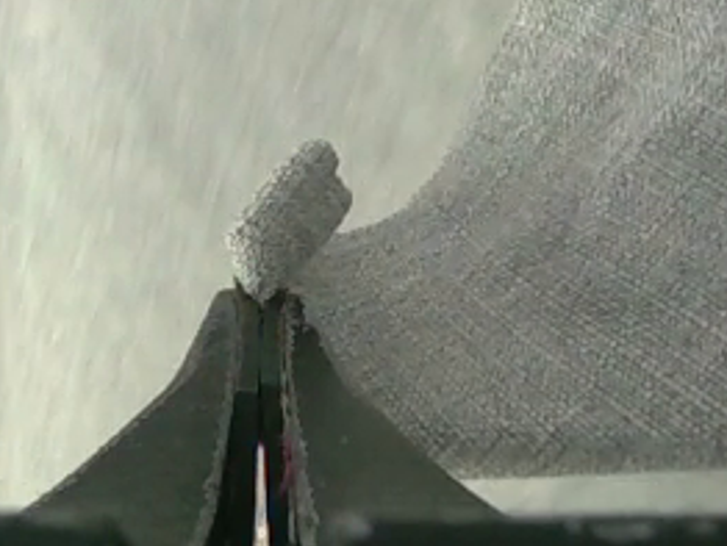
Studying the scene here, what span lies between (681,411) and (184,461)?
0.094 metres

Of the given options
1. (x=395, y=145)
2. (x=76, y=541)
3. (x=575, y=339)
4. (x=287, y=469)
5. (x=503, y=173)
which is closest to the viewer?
(x=76, y=541)

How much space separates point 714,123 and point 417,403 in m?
0.067

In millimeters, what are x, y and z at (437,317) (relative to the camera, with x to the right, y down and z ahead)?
(11, 6, 163)

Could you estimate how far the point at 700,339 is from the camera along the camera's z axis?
16.5 centimetres

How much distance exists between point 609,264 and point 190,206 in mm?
141

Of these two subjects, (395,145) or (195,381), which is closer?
(195,381)

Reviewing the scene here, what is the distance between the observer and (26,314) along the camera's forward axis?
34.9 cm

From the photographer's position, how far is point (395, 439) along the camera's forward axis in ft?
0.315

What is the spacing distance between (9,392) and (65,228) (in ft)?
0.210

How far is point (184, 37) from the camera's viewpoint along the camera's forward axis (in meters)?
0.287

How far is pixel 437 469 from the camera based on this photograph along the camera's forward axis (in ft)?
0.296

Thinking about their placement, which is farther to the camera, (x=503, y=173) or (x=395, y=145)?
(x=395, y=145)

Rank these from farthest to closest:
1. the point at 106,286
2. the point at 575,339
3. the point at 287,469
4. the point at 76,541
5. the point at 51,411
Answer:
the point at 51,411, the point at 106,286, the point at 575,339, the point at 287,469, the point at 76,541

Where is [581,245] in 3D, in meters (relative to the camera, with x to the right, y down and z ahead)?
(0.034, -0.005, 0.176)

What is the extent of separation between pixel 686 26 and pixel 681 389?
0.059 metres

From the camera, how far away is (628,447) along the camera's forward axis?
16.0cm

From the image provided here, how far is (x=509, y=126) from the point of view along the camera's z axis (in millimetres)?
195

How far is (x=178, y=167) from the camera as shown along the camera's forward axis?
28.8 centimetres

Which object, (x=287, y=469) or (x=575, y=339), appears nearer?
(x=287, y=469)

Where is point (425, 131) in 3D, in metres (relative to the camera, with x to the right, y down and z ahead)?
(0.013, -0.030, 0.226)

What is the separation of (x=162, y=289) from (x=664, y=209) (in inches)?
6.21

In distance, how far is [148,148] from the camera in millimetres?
299
